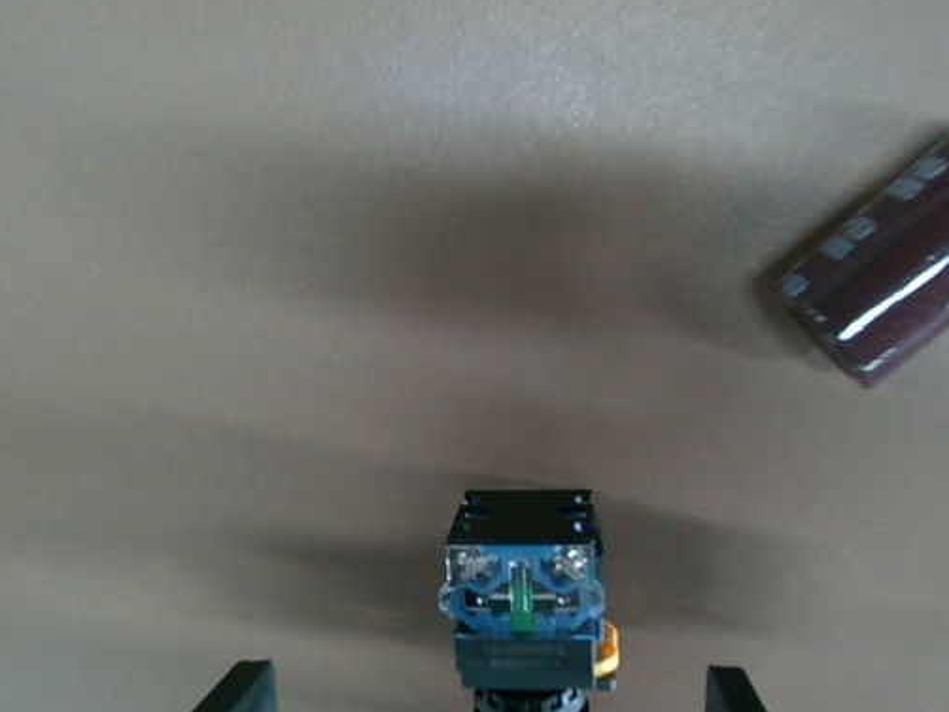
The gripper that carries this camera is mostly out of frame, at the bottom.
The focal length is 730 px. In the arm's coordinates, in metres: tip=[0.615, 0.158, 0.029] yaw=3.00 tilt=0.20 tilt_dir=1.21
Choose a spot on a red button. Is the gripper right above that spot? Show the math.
Red button: at (524, 690)
Spot straight below the gripper: (499, 668)
Gap right in the picture: about 0.005 m
Gap up in the picture: about -0.009 m
Picture right, in the arm's axes = (cos(yaw), sin(yaw)) = (cos(3.00), sin(3.00)) = (-0.990, 0.141)
Picture up, in the arm's axes = (-sin(yaw), cos(yaw)) = (-0.141, -0.990)
Move = gap right * picture right + gap up * picture up = 0.005 * (-0.990, 0.141) + (-0.009) * (-0.141, -0.990) = (-0.004, 0.010) m
Target = tip + move = (0.615, 0.158) + (-0.004, 0.010) = (0.611, 0.168) m
Length of the move = sqrt((-0.004)^2 + 0.010^2) = 0.011 m
Lined up (within 0.02 m)? 0.011 < 0.02, so yes
